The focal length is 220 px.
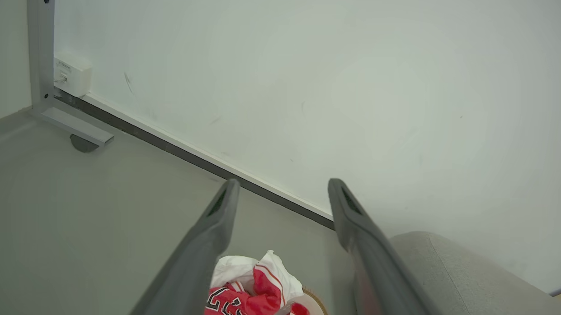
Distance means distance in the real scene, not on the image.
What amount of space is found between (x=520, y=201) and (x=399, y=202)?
17.85 inches

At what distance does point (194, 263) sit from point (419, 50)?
2.260 feet

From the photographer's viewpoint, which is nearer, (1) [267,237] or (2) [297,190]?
(1) [267,237]

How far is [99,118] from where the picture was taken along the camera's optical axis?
2.256 feet

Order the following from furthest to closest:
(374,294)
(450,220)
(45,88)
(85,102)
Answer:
(450,220), (85,102), (45,88), (374,294)

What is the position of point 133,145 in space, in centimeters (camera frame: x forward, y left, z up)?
(70.0, 47.2, 3.7)

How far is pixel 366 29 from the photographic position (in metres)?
0.543

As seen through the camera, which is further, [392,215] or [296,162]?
[392,215]

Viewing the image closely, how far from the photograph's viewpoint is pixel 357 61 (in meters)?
0.581

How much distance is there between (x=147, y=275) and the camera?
0.458m

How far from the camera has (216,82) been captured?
2.069 feet

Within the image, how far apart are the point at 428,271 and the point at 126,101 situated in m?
0.955

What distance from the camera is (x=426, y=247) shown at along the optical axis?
55.3 centimetres

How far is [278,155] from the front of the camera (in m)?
0.745

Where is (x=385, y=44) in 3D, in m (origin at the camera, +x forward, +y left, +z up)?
(0.557, -0.262, 0.282)

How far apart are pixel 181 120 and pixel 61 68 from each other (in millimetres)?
335

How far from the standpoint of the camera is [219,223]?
8.1cm

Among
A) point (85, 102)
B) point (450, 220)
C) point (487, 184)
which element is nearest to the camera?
point (85, 102)

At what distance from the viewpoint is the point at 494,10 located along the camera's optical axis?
0.500 m

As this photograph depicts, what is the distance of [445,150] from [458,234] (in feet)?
1.488

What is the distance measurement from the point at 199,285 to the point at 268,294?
0.404 meters

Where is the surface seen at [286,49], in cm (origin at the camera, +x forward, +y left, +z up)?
(57.8, -1.7, 27.7)

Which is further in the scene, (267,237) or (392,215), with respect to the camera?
(392,215)
